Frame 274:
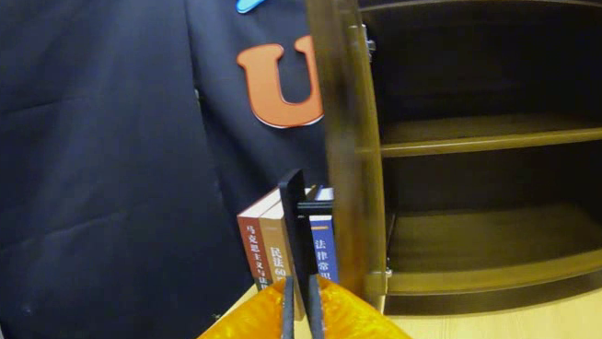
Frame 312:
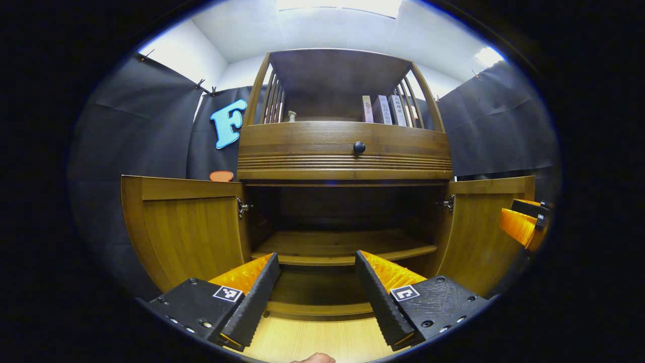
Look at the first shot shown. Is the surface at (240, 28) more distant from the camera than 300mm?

yes

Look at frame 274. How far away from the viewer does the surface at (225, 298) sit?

around 892mm

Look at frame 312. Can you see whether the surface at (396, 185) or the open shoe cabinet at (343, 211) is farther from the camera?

the open shoe cabinet at (343, 211)

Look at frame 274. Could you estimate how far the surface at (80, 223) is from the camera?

around 537mm

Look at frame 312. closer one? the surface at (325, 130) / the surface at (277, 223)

the surface at (325, 130)

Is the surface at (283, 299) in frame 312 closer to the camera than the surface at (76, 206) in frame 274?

yes

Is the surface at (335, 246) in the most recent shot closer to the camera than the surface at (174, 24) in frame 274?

yes

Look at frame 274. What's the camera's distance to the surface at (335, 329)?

around 91mm

